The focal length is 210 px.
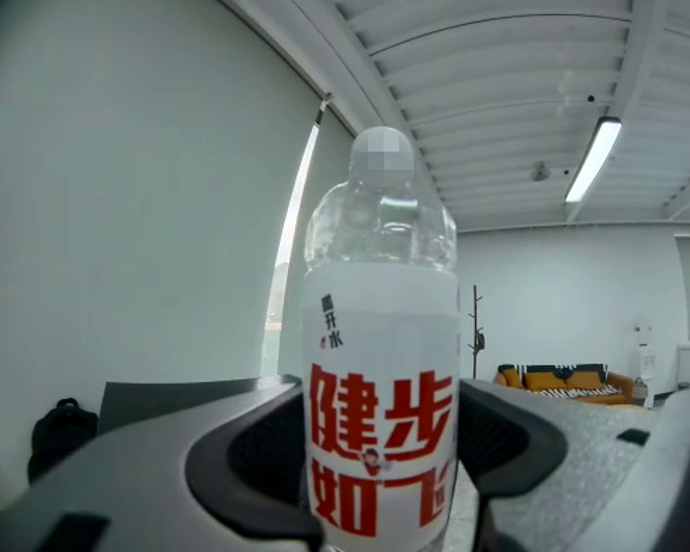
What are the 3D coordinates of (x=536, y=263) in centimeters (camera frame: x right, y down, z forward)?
(286.6, -21.5, 242.5)

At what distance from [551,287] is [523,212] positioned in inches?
48.89

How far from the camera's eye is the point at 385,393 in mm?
59

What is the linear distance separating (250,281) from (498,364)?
3282mm

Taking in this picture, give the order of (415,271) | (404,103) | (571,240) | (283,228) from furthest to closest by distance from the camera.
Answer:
(571,240)
(404,103)
(283,228)
(415,271)

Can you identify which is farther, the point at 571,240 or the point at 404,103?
the point at 571,240

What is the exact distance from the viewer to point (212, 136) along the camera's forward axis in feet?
2.30

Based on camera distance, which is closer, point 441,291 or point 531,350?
point 441,291

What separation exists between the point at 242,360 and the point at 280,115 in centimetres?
116.5

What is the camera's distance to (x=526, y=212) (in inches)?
98.13

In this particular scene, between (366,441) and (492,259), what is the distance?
142.61 inches

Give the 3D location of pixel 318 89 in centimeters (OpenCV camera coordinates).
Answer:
(-21.4, -118.0, 111.2)

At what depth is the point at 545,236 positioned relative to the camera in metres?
2.39

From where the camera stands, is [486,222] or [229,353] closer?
[229,353]

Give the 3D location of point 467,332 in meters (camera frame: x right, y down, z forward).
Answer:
(1.835, 0.865, 2.807)

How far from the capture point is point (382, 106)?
1363 mm

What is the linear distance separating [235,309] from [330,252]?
861 millimetres

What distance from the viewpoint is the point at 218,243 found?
2.494 ft

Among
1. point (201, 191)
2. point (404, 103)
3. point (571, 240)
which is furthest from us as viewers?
point (571, 240)

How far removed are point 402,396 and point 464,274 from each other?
138.93 inches

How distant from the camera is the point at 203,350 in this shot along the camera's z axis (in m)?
0.69

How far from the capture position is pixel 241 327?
2.699 ft

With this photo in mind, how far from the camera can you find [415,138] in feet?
5.82
